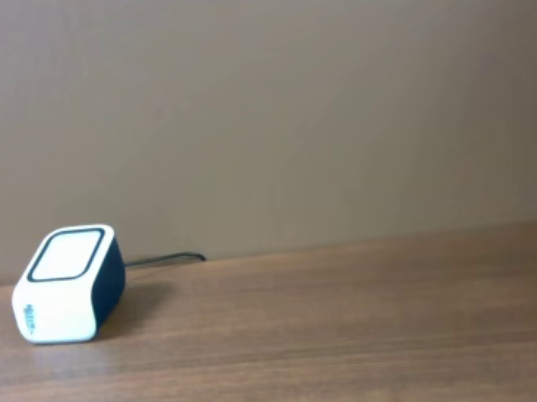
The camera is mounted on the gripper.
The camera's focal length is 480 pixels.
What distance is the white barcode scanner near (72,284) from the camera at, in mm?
482 mm.
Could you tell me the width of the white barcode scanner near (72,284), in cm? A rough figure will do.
11 cm.
